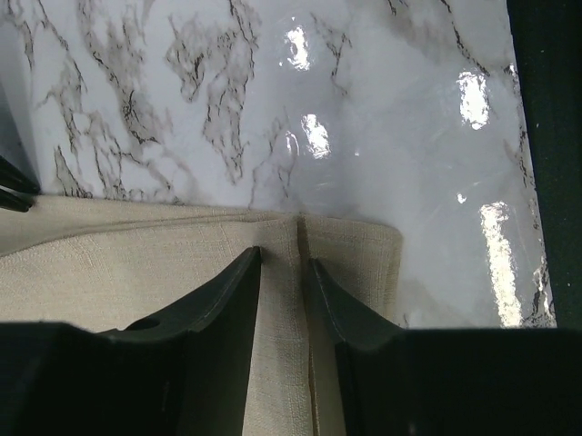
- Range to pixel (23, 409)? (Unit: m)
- 0.030 meters
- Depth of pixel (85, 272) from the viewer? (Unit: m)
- 0.181 meters
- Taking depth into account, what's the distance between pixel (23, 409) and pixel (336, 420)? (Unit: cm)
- 5.5 centimeters
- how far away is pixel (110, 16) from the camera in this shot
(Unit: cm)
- 16.0 centimeters
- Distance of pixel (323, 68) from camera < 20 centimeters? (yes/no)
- yes
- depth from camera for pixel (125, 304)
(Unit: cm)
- 18.4 centimeters
